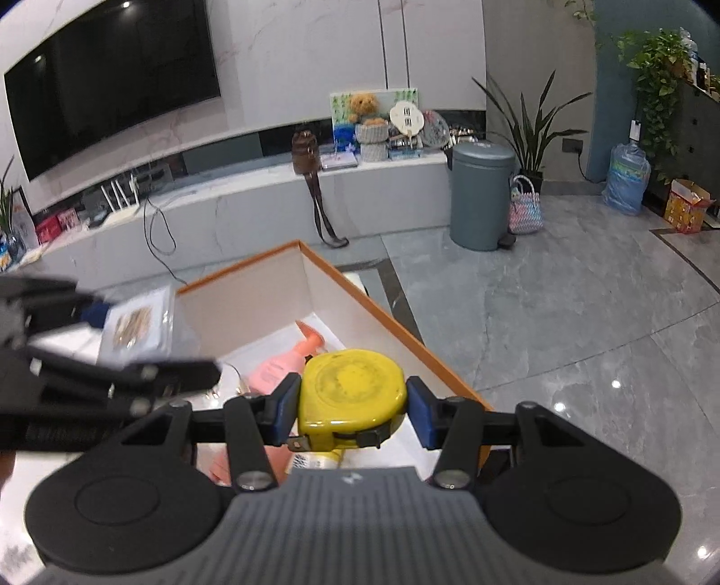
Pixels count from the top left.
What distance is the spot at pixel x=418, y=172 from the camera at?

1.29 m

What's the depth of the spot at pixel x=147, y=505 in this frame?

0.04 m

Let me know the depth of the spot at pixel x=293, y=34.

1.06 m

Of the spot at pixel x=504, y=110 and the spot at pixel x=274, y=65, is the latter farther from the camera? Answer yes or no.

no

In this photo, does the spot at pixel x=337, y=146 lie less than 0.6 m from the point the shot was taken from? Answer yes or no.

no

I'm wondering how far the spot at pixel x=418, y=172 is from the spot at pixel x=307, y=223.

0.51 m

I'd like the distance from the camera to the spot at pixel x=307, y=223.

1.36 m

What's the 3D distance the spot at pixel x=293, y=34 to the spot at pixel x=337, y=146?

0.56 m

